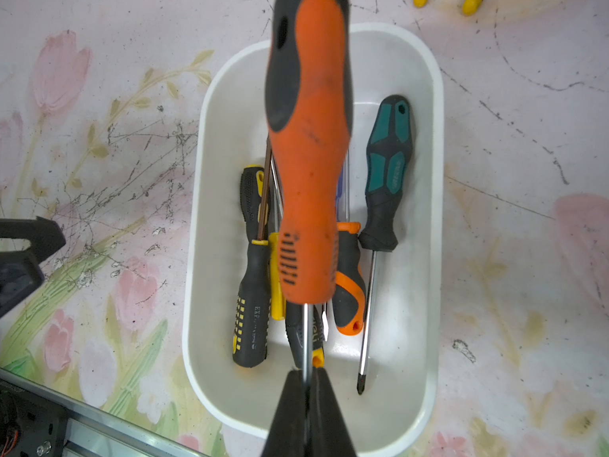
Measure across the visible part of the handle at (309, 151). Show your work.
Actual span ≈ 2.1 cm
Endpoints: (273, 151), (346, 151)
Span in the image = 346 − 273 = 73 px
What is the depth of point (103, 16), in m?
0.34
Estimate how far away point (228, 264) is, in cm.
22.7
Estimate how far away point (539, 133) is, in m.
0.19
